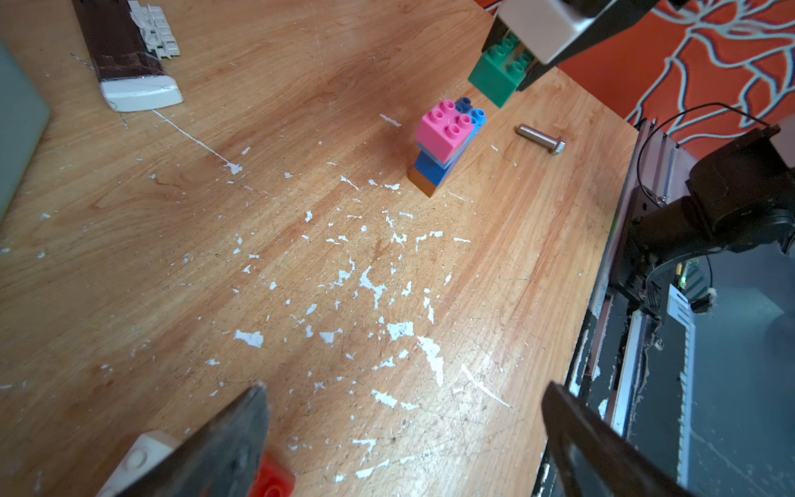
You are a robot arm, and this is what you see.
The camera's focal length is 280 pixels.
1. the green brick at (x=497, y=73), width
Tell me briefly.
Something like 0.027 m.
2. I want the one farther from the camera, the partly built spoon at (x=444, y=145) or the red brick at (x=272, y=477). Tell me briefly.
The partly built spoon, I'd say.
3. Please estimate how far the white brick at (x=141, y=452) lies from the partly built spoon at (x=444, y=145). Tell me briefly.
Estimated: 0.252 m.
